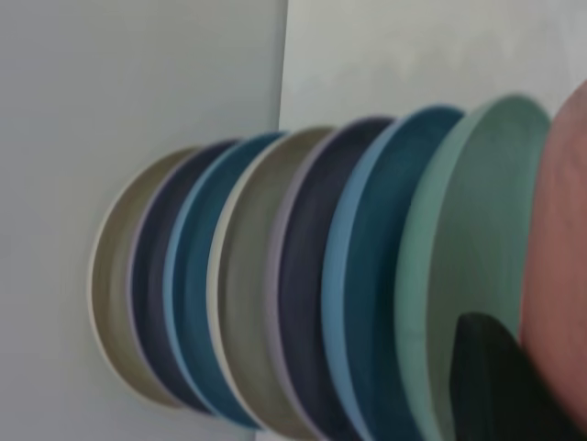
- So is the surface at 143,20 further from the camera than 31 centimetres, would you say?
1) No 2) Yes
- 2
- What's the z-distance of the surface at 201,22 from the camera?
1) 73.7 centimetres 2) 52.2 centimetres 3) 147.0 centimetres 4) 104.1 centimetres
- 2
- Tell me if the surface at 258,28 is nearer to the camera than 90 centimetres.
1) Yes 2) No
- 1
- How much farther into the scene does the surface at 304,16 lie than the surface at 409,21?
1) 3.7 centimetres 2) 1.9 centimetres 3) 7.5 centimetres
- 3
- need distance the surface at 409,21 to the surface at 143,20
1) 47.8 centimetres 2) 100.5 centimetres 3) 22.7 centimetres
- 3
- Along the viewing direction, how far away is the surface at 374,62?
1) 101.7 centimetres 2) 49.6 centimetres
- 2
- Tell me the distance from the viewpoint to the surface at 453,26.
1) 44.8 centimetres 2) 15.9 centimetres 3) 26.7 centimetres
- 1
